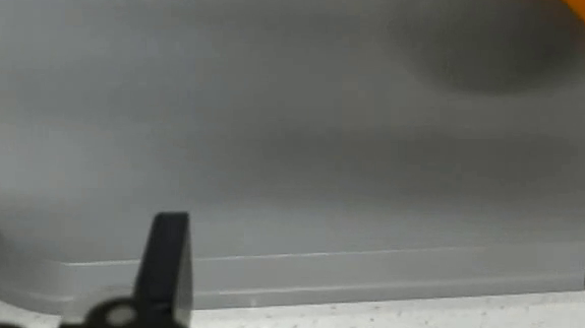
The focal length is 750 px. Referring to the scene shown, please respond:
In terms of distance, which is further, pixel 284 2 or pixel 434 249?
pixel 434 249

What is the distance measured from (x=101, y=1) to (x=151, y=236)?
7.17 inches

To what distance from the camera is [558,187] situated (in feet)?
1.247

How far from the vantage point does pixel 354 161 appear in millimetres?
356

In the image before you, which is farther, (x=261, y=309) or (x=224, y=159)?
(x=261, y=309)

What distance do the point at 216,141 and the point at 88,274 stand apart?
0.095 meters

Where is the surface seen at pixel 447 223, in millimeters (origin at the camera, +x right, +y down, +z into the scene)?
(78, 30, 382)

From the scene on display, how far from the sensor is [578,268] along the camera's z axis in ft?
1.321

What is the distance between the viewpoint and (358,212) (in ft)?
1.216

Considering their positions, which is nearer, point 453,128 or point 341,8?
point 341,8

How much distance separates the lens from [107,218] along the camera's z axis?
0.352 meters

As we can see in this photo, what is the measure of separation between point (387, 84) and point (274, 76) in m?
0.051

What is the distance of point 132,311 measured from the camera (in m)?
0.115

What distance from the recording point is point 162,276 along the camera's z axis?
12.9cm

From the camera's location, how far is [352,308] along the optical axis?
40.5 cm

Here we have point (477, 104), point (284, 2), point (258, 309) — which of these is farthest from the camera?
point (258, 309)

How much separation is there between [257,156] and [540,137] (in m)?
0.135

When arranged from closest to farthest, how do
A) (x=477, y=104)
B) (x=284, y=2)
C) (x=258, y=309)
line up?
(x=284, y=2) → (x=477, y=104) → (x=258, y=309)

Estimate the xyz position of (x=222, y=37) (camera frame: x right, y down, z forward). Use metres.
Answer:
(-0.030, -0.054, 0.313)

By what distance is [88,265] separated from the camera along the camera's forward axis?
14.25 inches

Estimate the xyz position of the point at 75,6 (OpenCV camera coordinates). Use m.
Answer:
(-0.088, -0.064, 0.297)

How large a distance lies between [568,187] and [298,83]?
0.151 metres

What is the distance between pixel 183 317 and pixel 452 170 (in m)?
0.247
